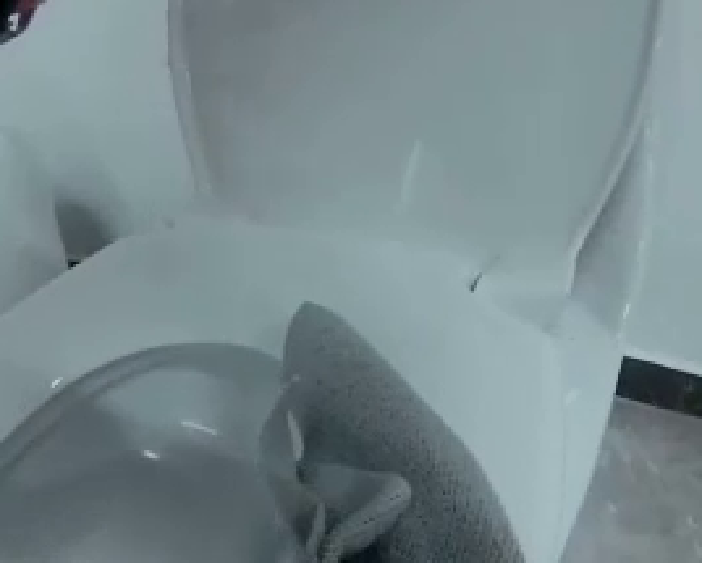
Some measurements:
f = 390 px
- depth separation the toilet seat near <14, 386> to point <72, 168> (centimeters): 73
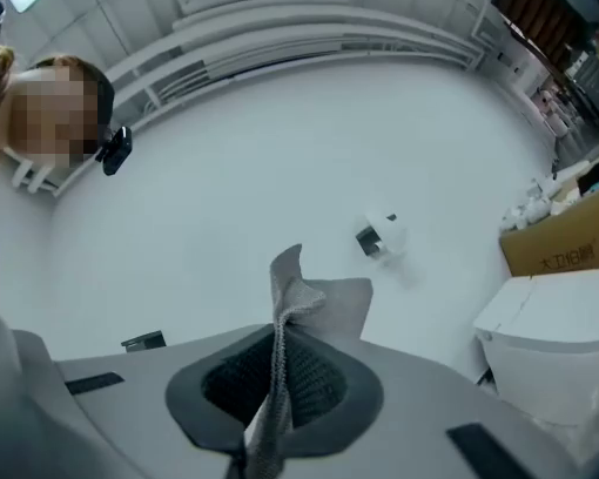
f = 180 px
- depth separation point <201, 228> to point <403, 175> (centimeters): 13
